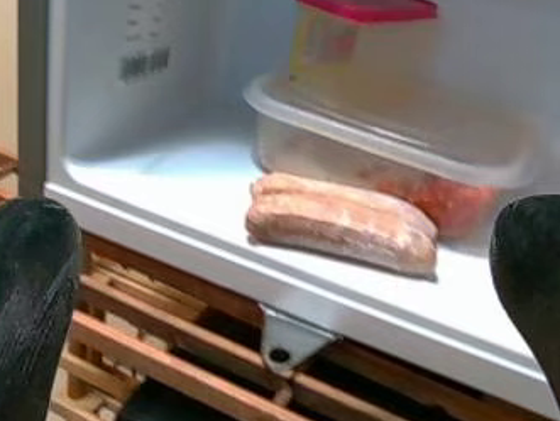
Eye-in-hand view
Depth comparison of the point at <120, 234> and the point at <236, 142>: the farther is the point at <236, 142>.
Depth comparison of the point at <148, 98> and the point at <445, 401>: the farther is the point at <148, 98>.
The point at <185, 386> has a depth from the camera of 36.3 cm.
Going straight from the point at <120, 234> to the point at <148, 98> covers 11.8 cm.
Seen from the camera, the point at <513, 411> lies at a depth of 38.2 cm.
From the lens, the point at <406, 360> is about 39.9 cm away.
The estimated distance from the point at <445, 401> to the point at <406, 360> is 2.9 cm.
